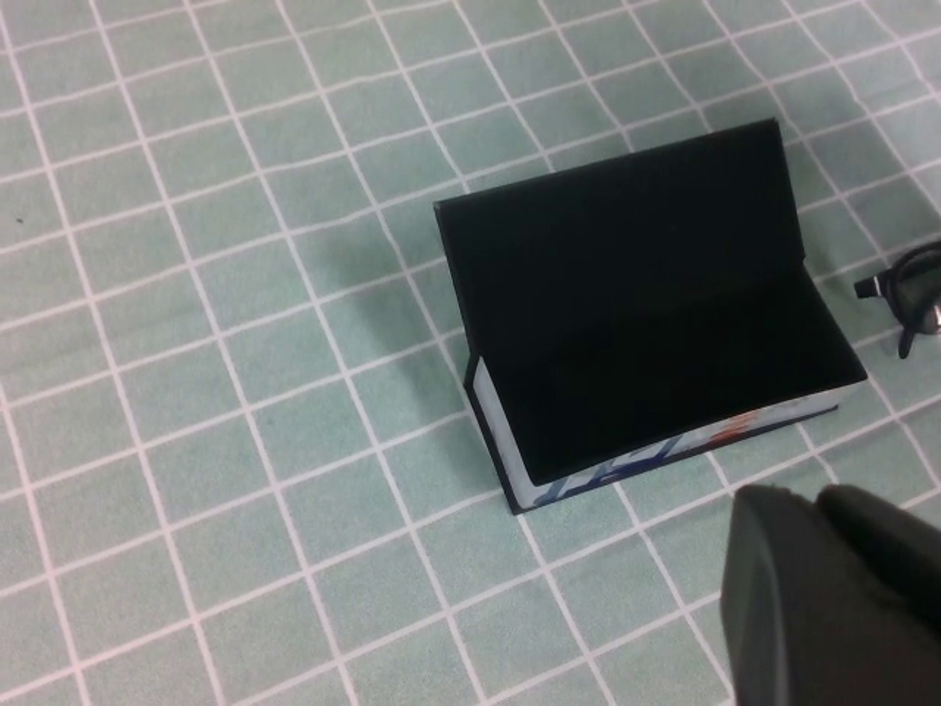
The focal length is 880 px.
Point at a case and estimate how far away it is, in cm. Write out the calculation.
Pixel: (649, 322)
Edge pixels: (469, 361), (803, 251)
Size in pixels = sqrt((803 - 469)^2 + (361 - 251)^2) = 352 px
Physical size: about 16.0 cm
Distance = focal length * physical size / size in pixels = 880 * 16.0 / 352 = 40.0 cm
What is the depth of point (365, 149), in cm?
47.7
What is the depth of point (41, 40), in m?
0.489
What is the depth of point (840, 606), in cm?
8.3
